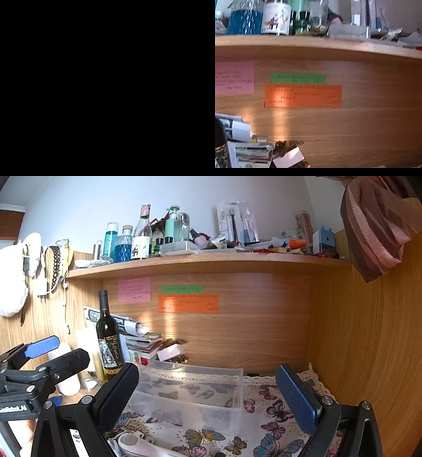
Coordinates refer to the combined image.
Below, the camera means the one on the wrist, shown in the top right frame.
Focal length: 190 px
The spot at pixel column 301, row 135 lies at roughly 512 millimeters from the camera.
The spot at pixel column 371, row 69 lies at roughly 537 millimeters from the camera.
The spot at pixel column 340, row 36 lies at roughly 288 millimeters from the camera.
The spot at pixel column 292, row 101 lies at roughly 504 millimeters from the camera.
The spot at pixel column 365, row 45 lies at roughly 303 millimeters from the camera.
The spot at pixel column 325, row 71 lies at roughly 516 millimeters from the camera.
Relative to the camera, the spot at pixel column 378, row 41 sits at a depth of 316 millimeters.
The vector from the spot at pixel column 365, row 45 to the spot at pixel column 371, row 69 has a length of 247 millimeters.
